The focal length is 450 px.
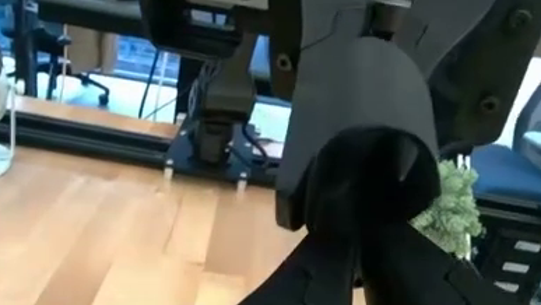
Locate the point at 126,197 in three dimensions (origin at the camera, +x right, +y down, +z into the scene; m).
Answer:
(-0.185, 0.059, 0.599)

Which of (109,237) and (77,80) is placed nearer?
(109,237)

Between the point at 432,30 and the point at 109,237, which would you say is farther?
the point at 109,237

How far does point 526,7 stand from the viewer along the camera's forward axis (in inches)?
4.08

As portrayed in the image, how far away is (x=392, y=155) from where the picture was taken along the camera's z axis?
8.7 centimetres

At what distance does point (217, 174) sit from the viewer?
26.30 inches

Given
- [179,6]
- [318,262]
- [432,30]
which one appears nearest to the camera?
[318,262]

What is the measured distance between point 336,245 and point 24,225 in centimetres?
51.8

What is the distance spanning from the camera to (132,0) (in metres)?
1.027

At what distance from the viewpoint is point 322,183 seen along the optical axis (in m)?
0.084

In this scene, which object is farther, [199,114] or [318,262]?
[199,114]

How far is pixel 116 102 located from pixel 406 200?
9.518 ft

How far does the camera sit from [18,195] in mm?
559

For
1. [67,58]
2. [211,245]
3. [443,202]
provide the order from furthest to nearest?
[67,58]
[211,245]
[443,202]

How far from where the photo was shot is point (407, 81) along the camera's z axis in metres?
0.093

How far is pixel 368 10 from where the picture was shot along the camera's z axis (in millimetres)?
111

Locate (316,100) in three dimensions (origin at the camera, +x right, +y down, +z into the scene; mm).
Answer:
(10, -11, 92)

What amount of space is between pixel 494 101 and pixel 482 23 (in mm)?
24

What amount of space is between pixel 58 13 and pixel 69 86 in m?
1.922

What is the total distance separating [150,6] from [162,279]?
0.374 m

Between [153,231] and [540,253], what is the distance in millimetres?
621

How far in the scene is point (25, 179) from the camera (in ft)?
1.939

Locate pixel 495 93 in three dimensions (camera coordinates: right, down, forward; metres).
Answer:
(0.061, -0.016, 0.119)
